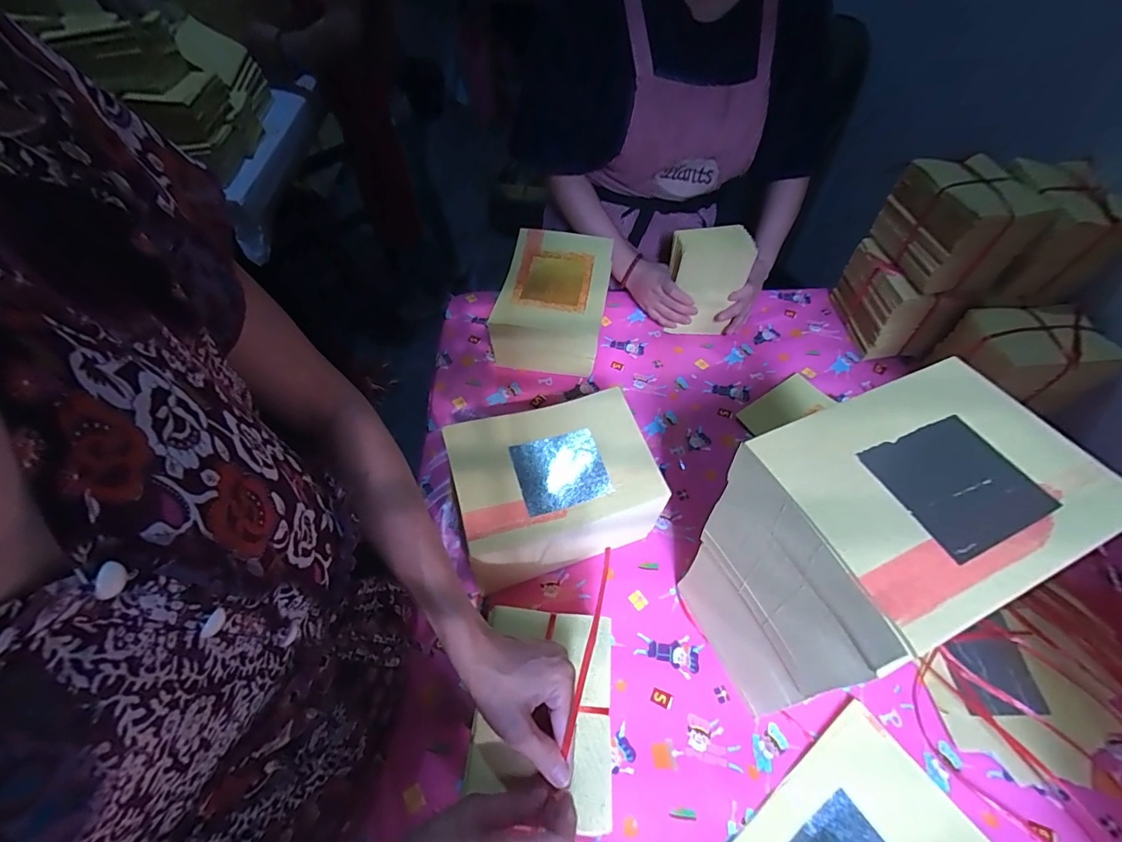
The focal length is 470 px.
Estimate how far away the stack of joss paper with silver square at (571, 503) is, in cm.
60.2
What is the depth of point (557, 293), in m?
0.723
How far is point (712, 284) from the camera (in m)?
0.796
